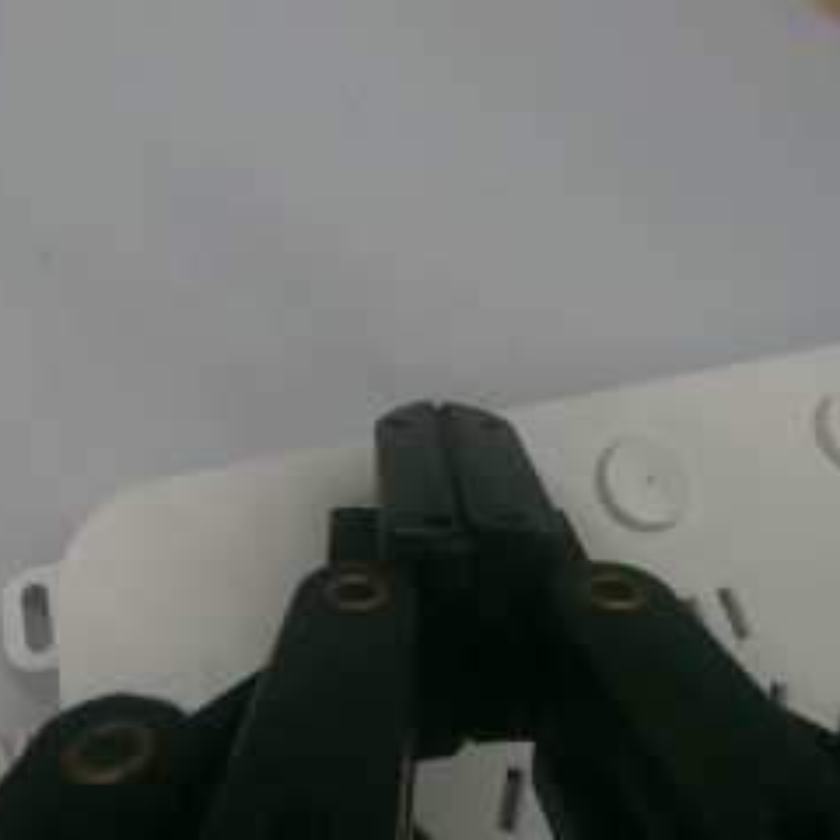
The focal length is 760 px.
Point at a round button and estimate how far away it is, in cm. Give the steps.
Pixel: (638, 470)
Opposite edges: (620, 443), (662, 527)
Span in the image = sqrt((662 - 620)^2 + (527 - 443)^2) = 94 px
Actual span: about 1.5 cm
Distance from the camera = focal length * actual span / span in the image = 760 * 1.5 / 94 = 12.1 cm
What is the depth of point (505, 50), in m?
0.20
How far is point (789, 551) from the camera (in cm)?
12.0
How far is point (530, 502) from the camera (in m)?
0.08
